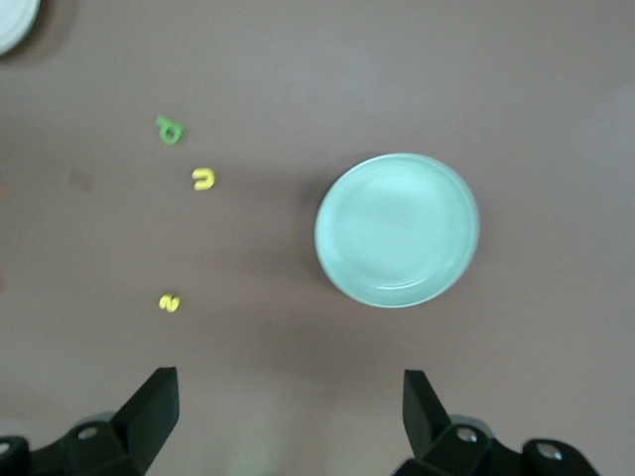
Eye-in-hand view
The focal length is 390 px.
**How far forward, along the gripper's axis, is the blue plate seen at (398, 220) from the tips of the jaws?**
33.2 centimetres more.

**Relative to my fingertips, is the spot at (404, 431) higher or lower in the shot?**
The spot at (404, 431) is lower in the shot.

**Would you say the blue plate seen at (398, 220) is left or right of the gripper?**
Right, no doubt.

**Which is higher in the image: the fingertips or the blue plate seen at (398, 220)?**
In the image, the blue plate seen at (398, 220) appears higher than the fingertips.

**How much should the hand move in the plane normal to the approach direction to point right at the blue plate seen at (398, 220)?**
The gripper should go 11.3 centimetres to the right and 4.6 centimetres up.

